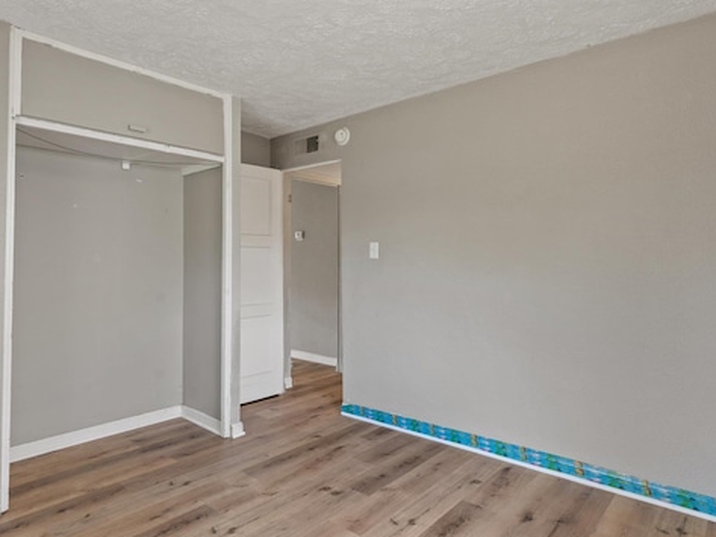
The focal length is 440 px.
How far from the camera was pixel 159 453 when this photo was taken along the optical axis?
2.93 meters

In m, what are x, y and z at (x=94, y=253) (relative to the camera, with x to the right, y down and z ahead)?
(-1.96, -0.11, 3.12)

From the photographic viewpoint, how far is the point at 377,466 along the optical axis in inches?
114

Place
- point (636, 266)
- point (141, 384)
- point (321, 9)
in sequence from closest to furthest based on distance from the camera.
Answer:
point (321, 9), point (636, 266), point (141, 384)

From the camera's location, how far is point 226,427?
323 centimetres

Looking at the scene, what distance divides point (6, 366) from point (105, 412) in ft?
3.82

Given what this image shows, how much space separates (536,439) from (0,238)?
3.32 metres

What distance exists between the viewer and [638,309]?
104 inches

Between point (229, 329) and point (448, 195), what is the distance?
190 centimetres

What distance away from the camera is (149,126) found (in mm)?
2789

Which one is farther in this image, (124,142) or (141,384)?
(141,384)

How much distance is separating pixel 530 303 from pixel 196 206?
260 cm

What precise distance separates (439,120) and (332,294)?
9.71ft

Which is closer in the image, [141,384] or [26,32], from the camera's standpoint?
[26,32]

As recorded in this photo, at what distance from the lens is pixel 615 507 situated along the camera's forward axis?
252cm

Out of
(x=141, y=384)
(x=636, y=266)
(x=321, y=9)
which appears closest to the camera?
(x=321, y=9)

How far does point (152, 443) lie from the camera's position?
3071 millimetres

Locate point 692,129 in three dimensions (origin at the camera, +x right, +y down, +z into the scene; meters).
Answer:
(1.73, -0.73, 2.49)

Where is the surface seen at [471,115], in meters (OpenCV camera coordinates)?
(0.78, -1.08, 3.21)

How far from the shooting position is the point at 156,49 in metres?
2.52

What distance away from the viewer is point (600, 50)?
2.73 m

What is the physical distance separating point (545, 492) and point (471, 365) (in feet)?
2.83

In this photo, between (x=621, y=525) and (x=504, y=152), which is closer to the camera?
(x=621, y=525)
